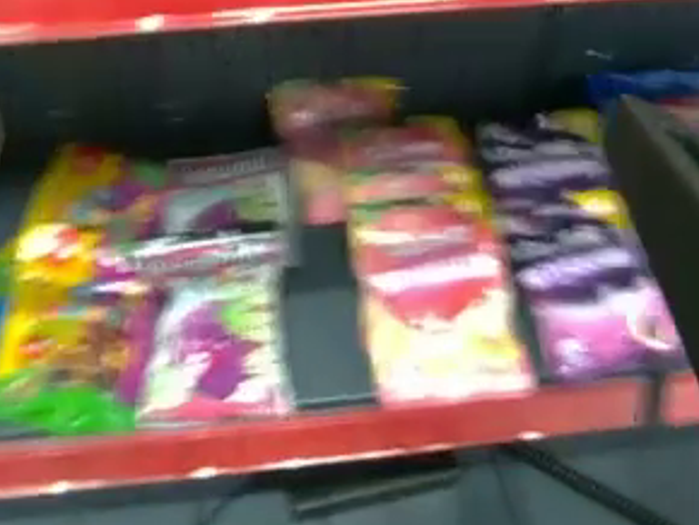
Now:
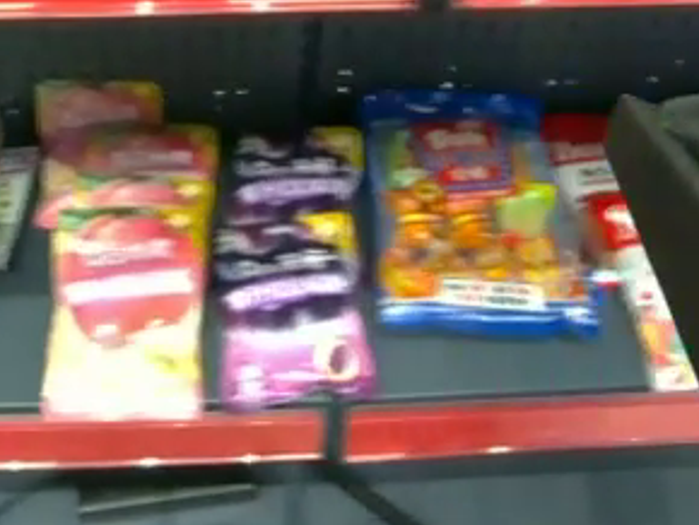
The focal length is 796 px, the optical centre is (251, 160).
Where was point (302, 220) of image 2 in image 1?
[569, 198]
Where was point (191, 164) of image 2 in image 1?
[443, 154]
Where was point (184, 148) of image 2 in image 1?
[430, 138]
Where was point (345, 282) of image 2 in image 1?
[629, 256]
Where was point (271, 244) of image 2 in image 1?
[545, 224]
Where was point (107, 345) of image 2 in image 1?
[430, 330]
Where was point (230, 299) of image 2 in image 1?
[528, 279]
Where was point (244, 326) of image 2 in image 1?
[552, 303]
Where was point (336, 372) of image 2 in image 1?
[653, 339]
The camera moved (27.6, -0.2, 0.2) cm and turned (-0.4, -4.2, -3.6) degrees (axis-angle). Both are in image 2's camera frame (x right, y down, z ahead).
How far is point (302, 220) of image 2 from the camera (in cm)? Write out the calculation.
Match in image 1: (569, 198)
Lens distortion: small
Corrected for the turn = (569, 198) rotated by (0.4, 4.2, 3.6) degrees = (636, 216)
Parallax in x = 636 - 302 = 334 px
Pixels from centre = 636 - 251 = 385 px
Depth = (focal length × move right - pixels from centre × move ahead) / parallax = (796 × 27.6 - 385 × 0.2) / 334 = (21969.6 - 77) / 334 = 21892.6 / 334 = 65.5 cm
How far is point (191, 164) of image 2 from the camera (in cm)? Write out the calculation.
Match in image 1: (443, 154)
Lens distortion: small
Corrected for the turn = (443, 154) rotated by (0.4, 4.2, 3.6) degrees = (506, 162)
Parallax in x = 506 - 191 = 315 px
Pixels from centre = 506 - 251 = 255 px
Depth = (focal length × move right - pixels from centre × move ahead) / parallax = (796 × 27.6 - 255 × 0.2) / 315 = (21969.6 - 51) / 315 = 21918.6 / 315 = 69.6 cm
